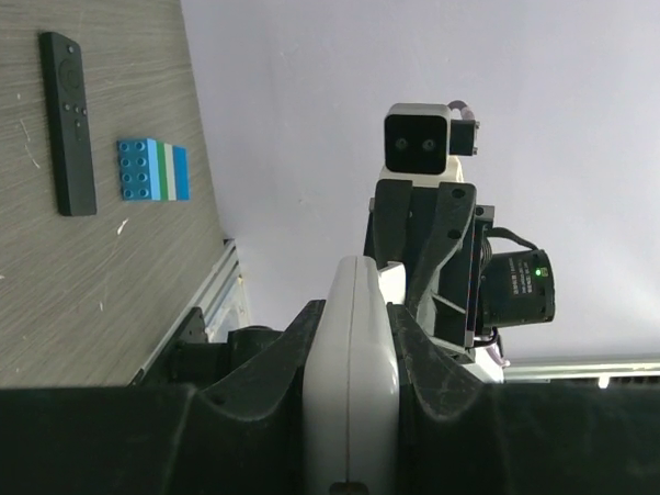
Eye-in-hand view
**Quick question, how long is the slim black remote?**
about 15.0 cm

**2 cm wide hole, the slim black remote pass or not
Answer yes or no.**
no

